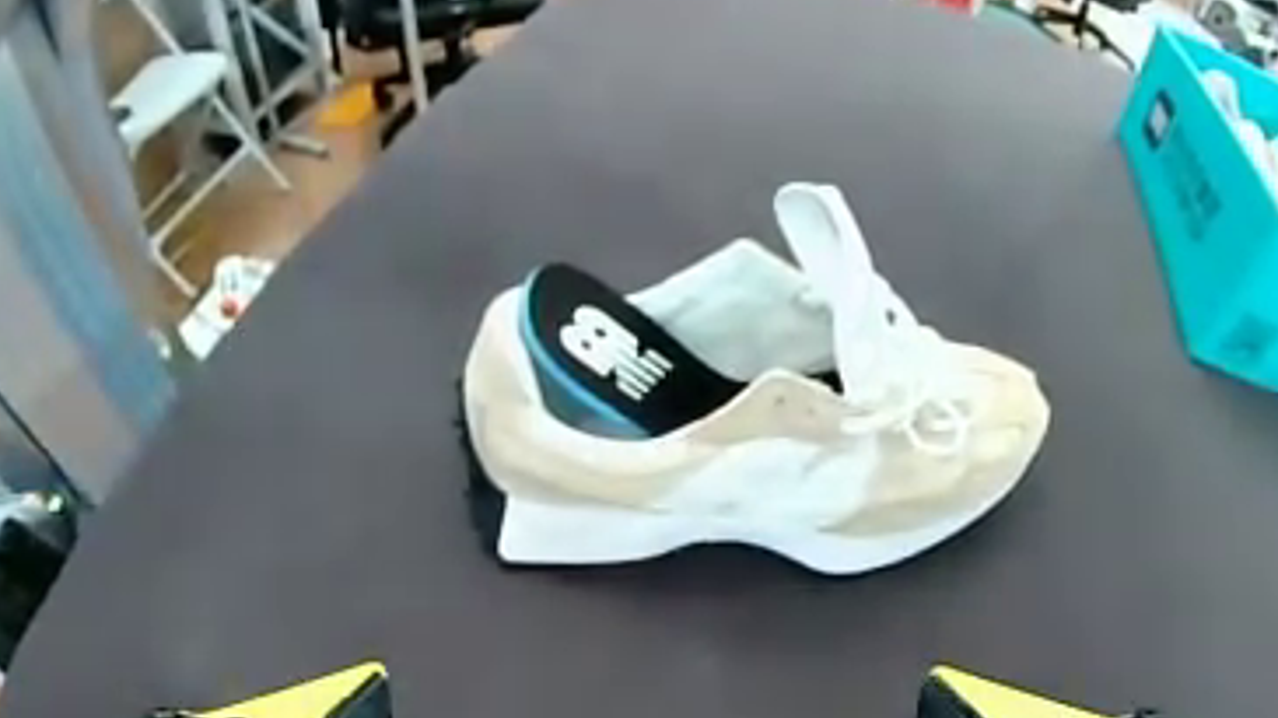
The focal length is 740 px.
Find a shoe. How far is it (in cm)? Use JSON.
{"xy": [751, 411], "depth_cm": 27.0}
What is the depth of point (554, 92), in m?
0.60
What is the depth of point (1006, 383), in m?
0.33
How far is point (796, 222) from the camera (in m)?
0.28
